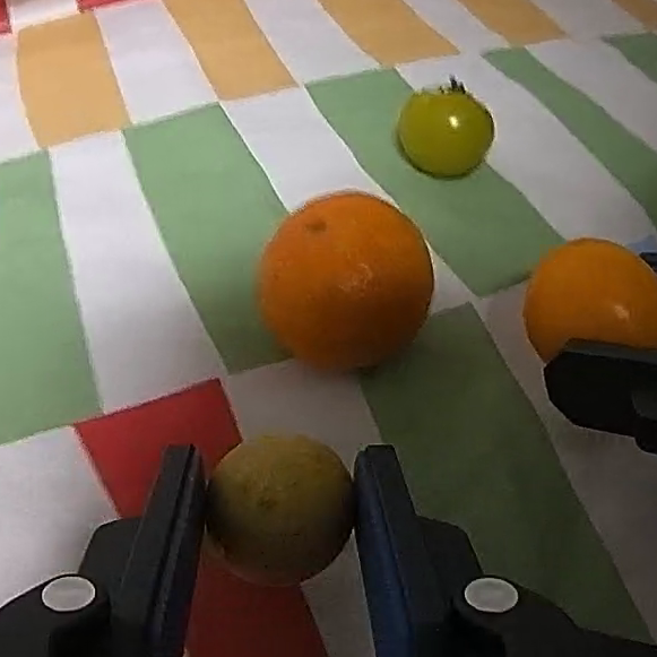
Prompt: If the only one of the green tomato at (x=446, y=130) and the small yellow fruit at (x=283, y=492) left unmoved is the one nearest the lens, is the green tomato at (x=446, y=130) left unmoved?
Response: No

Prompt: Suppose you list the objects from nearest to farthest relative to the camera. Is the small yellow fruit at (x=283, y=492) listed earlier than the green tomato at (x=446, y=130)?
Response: Yes

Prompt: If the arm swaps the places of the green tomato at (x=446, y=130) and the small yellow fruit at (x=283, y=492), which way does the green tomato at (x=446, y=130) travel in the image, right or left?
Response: Left

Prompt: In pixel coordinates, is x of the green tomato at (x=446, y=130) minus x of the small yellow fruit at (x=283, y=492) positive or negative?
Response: Positive

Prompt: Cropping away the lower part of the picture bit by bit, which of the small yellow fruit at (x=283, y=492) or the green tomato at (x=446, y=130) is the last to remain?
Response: The green tomato

